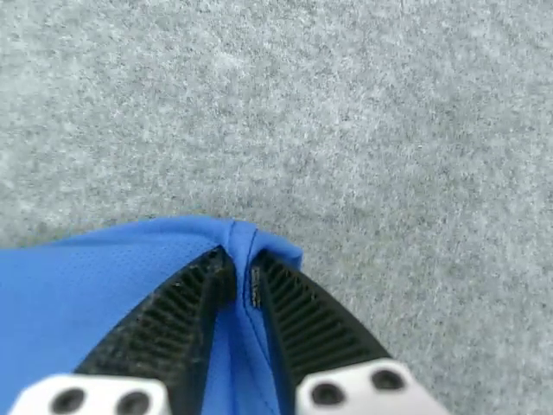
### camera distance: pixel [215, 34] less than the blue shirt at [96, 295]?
no

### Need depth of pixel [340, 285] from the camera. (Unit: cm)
Approximately 15.7 centimetres.

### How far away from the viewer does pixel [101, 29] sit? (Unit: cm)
I'd estimate 16.0 centimetres.

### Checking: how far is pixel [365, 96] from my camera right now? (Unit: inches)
It's roughly 6.6 inches from the lens.

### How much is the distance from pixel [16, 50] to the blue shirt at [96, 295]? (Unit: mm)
About 104 millimetres apart.

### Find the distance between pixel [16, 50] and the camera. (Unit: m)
I'd estimate 0.156 metres.

